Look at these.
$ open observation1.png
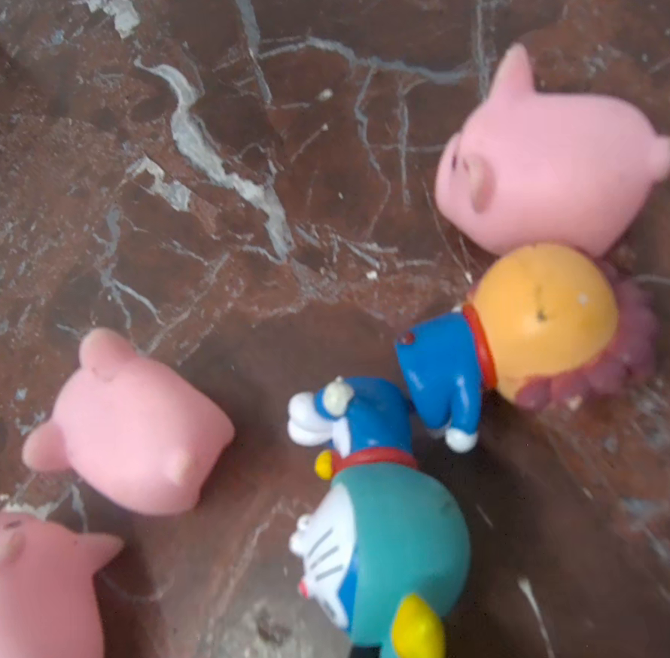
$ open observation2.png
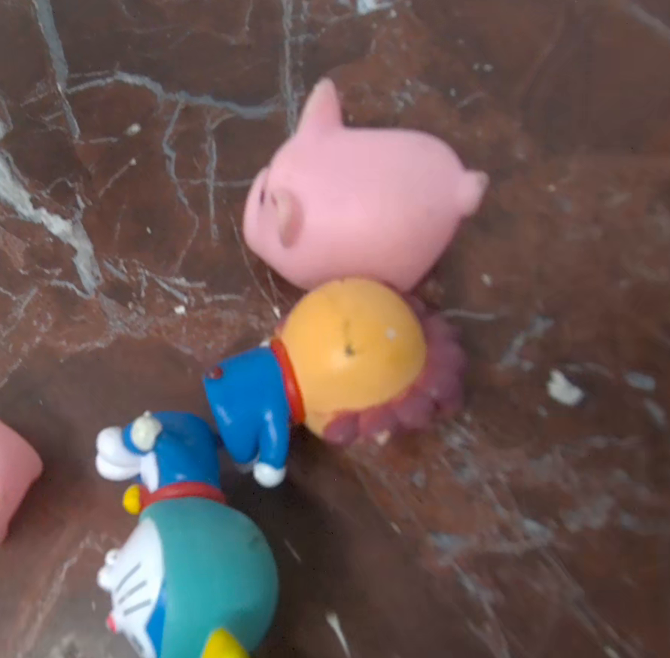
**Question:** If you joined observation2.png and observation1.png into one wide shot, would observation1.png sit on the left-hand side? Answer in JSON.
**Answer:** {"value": "yes"}

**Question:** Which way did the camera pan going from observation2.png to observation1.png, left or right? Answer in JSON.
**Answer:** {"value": "left"}

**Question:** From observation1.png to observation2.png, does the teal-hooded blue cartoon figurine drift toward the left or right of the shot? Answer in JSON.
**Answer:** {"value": "left"}

